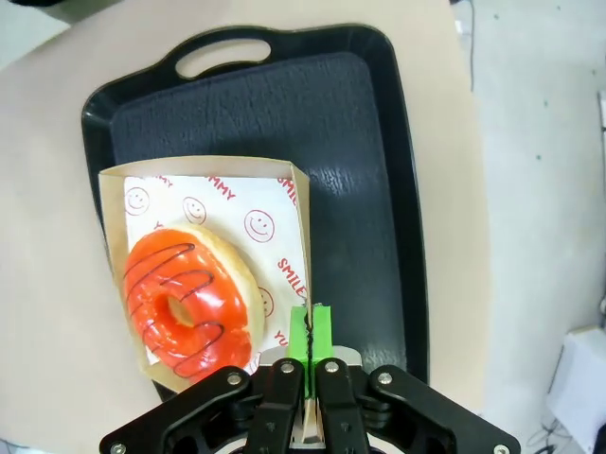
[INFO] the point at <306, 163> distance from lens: 294 mm
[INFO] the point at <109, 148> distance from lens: 285 mm
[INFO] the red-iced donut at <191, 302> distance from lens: 159 mm
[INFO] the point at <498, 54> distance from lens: 1019 mm
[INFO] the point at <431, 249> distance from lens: 316 mm
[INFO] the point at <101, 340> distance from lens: 340 mm
